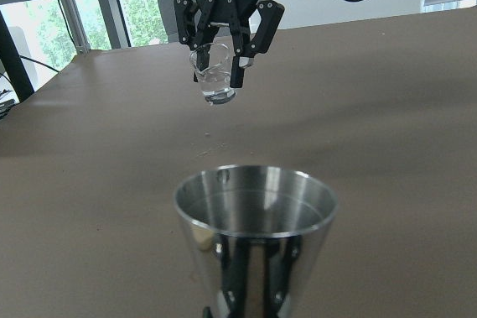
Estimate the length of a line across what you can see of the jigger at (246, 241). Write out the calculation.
Real span ≈ 3.9 cm
Edge pixels: (187, 241), (324, 241)
Span in pixels = 324 − 187 = 137 px
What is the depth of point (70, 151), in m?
0.66
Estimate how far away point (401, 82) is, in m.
0.71
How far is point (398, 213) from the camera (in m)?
0.43
